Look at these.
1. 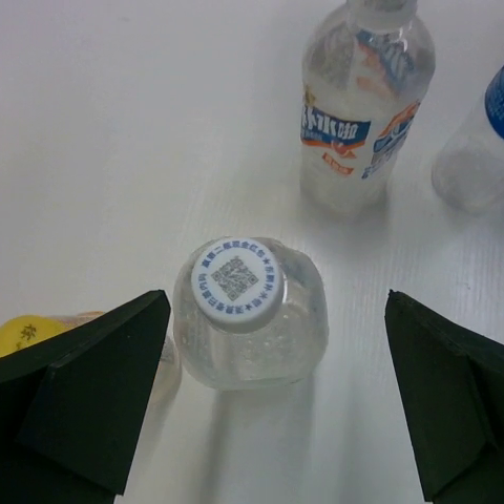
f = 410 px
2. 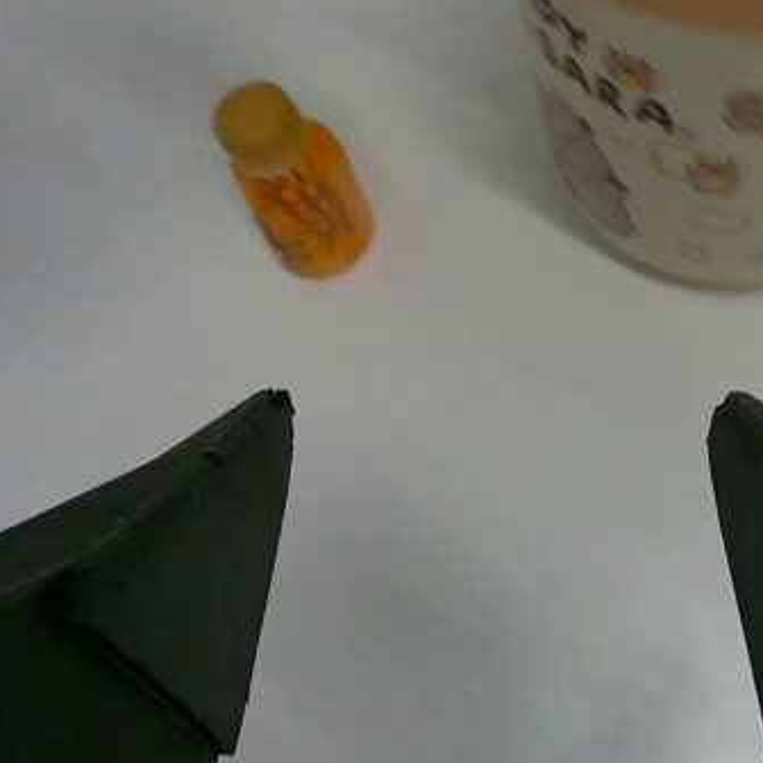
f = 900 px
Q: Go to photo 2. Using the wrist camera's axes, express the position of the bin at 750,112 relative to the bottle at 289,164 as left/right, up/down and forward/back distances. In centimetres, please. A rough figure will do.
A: right 20, up 1 and back 11
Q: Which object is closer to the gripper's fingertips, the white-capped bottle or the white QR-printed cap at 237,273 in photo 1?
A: white QR-printed cap
